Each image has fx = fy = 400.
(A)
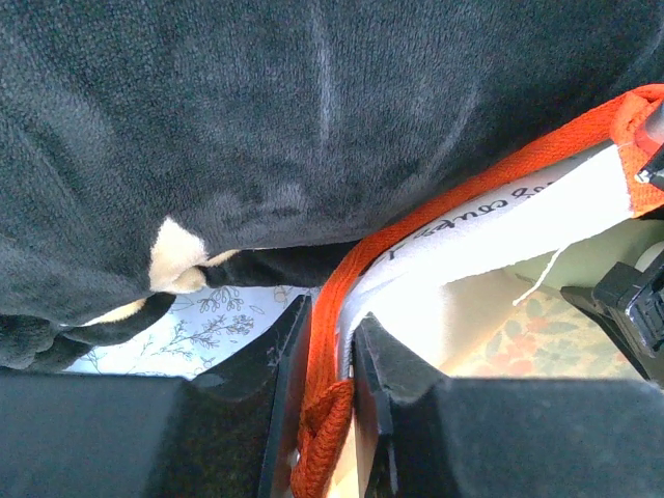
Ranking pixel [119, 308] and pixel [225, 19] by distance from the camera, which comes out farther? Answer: Pixel [119, 308]
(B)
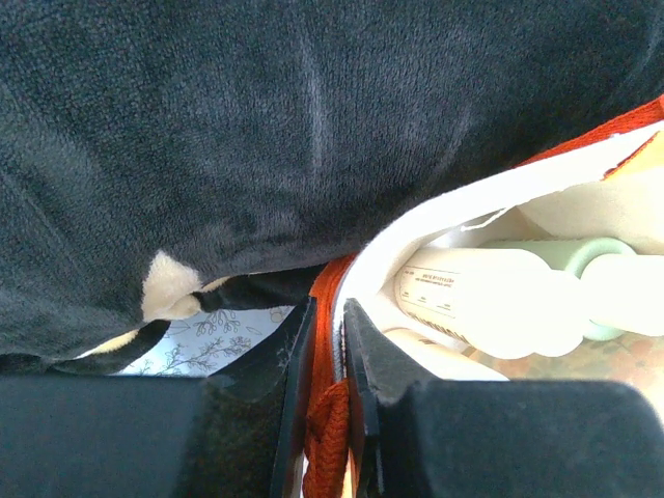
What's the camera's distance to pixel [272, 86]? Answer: 4.7 inches
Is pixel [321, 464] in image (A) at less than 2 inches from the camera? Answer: No
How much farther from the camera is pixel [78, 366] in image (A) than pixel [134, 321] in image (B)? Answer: 5.0 inches
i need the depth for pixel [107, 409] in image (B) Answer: 1.3 inches
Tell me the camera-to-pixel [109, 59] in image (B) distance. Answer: 4.0 inches
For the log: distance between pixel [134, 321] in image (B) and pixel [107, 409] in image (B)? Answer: 6.3 inches
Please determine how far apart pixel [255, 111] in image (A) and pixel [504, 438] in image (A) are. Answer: 4.9 inches
